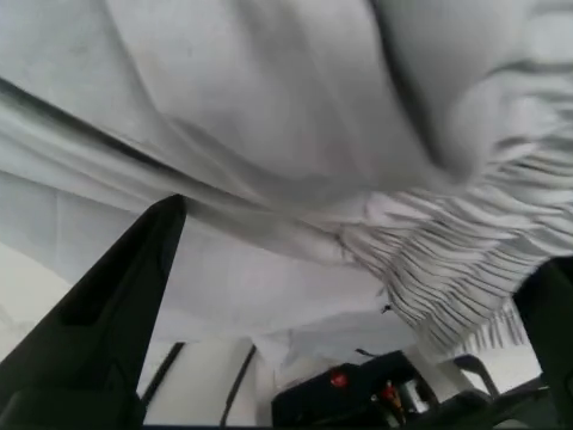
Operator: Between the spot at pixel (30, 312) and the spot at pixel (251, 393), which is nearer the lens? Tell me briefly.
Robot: The spot at pixel (251, 393), it seems.
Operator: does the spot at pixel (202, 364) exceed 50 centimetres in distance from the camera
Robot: yes
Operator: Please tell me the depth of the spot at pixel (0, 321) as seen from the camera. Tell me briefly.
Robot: Its depth is about 95.1 centimetres.
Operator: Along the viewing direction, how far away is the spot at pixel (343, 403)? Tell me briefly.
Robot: The spot at pixel (343, 403) sits about 71.2 centimetres away.
